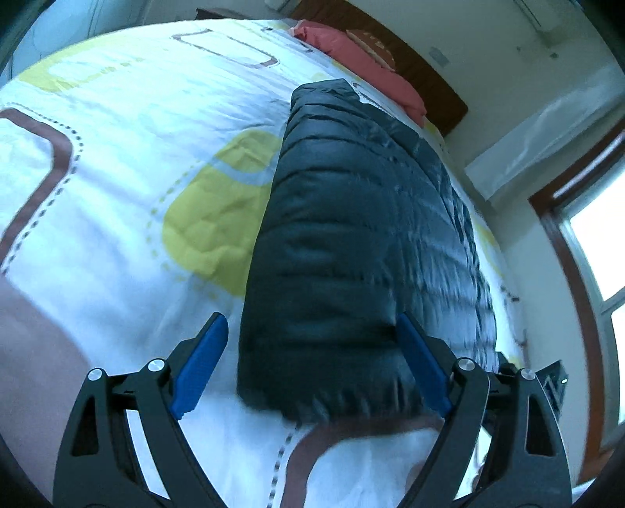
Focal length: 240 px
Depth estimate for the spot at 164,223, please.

Around 5.6 inches.

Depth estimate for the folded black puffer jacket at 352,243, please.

Around 5.0 inches.

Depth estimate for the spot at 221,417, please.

Around 4.3 inches.

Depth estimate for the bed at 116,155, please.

Around 5.3 inches.

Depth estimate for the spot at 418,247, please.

Around 5.7 inches.

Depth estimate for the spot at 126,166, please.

Around 5.5 inches.

